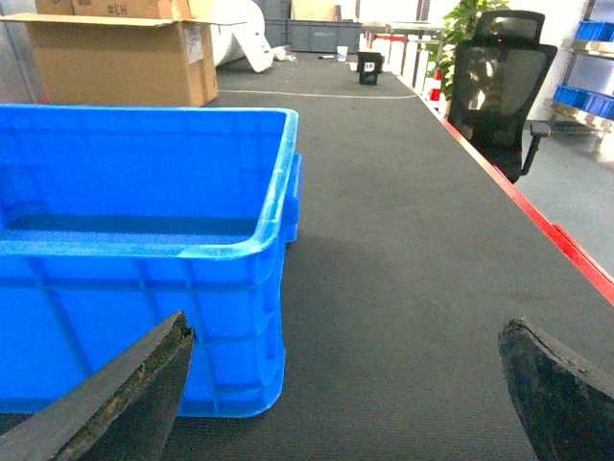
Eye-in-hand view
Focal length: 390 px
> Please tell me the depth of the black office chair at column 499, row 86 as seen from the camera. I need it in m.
2.071
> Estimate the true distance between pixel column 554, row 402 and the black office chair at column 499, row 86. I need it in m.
2.369
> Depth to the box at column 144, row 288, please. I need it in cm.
22.8
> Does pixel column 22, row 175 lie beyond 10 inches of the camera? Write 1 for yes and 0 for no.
1
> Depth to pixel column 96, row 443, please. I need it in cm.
6.5
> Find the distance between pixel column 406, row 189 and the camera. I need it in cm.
71.7
